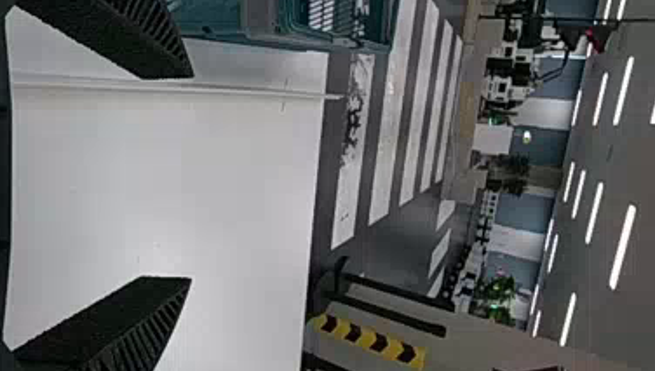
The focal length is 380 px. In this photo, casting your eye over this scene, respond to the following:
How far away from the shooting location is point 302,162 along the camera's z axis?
0.706m

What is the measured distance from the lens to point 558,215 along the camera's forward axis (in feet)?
40.069

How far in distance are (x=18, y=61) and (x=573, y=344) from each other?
8708 millimetres

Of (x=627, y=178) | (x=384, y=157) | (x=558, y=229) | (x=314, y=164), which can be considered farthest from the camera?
(x=558, y=229)

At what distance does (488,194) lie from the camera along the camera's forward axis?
14523mm

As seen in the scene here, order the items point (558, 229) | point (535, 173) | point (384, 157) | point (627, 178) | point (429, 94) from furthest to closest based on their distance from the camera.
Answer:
point (535, 173), point (558, 229), point (627, 178), point (429, 94), point (384, 157)

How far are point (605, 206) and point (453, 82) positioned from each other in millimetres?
3747

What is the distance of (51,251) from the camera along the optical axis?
1.117 feet

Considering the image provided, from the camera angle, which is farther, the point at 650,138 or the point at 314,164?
the point at 650,138

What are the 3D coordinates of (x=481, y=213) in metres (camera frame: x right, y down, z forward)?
(5.948, 1.074, 14.587)

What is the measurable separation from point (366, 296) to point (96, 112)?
3.143m

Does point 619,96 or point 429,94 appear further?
point 619,96

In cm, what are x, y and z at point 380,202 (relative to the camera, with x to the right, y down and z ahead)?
(50.9, 16.6, 364.3)

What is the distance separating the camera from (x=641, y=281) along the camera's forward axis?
4.472 metres

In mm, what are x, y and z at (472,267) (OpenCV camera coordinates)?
(4181, 2357, 10895)

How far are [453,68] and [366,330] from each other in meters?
4.430

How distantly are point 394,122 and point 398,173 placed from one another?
2.033 feet

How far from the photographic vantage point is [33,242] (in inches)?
12.85

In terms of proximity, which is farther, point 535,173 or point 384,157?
point 535,173

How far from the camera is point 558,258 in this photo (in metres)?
10.415

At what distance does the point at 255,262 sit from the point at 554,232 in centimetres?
1363.3

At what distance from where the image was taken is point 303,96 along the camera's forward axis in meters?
0.642

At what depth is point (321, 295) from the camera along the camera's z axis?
8.851 feet
